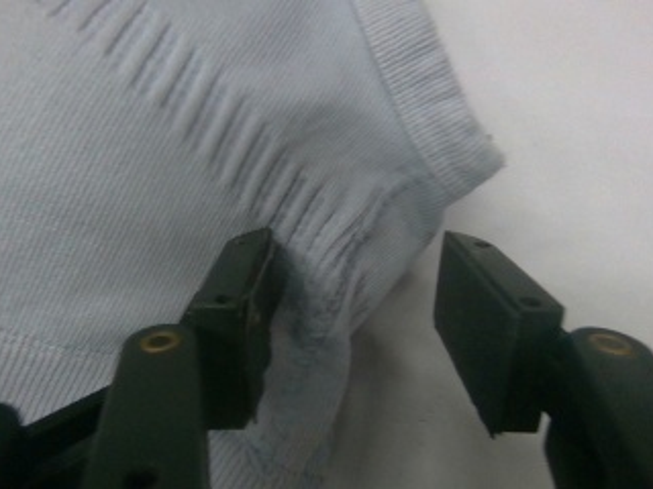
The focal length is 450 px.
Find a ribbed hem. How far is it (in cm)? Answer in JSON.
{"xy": [464, 159], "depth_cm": 9.6}
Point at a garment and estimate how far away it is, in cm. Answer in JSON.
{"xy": [113, 131], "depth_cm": 8.7}
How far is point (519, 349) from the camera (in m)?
0.070
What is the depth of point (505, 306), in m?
0.073
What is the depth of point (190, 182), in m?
0.093
